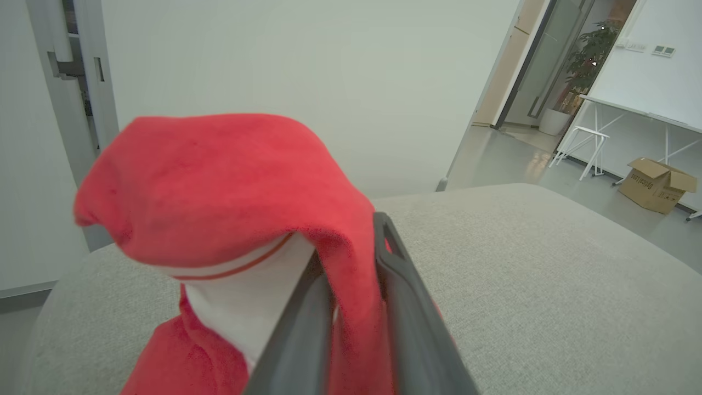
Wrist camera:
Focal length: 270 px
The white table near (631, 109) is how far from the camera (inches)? 95.5 in.
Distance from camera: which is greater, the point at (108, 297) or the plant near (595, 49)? The plant near (595, 49).
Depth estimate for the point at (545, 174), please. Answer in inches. 97.3 in.
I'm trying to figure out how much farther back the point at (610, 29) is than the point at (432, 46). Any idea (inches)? 104.2 in.
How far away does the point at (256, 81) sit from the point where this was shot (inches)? 20.6 in.
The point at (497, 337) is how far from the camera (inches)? 10.7 in.
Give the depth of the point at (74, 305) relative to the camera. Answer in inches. 9.0 in.
